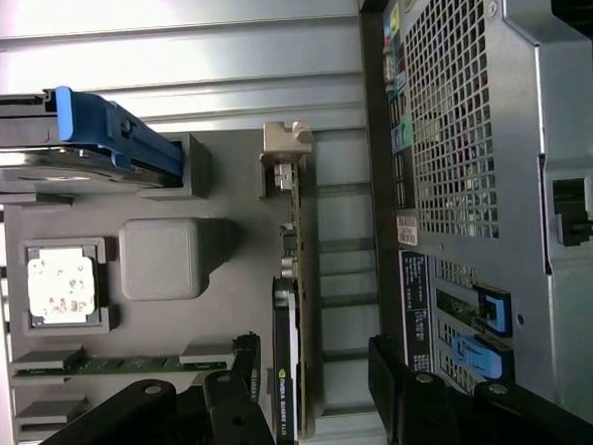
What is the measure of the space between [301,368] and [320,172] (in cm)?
13.8

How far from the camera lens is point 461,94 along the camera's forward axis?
0.164 m

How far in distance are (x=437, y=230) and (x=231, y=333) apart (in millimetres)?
160

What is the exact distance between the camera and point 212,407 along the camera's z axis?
0.088 meters

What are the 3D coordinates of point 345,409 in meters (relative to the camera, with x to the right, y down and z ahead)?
(0.036, 0.137, 0.288)

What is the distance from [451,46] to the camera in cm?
16.8

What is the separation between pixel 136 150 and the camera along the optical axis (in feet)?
0.547

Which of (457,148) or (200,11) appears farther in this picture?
(200,11)

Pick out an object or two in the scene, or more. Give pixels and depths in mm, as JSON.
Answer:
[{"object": "silvery metal bracket", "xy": [287, 139], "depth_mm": 158}, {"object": "grey holder", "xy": [244, 270], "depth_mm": 279}, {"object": "open computer case", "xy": [455, 131], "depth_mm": 172}]

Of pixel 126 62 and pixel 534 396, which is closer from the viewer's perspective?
pixel 534 396

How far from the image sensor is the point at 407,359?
0.891 ft

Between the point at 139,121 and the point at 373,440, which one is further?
the point at 373,440

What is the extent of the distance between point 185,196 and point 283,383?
0.409ft

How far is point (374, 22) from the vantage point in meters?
0.264

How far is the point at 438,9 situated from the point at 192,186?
16.1 cm

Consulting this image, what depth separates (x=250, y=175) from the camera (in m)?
0.278

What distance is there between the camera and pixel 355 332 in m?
0.286

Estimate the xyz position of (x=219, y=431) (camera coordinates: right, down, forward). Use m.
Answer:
(-0.015, 0.042, 0.079)
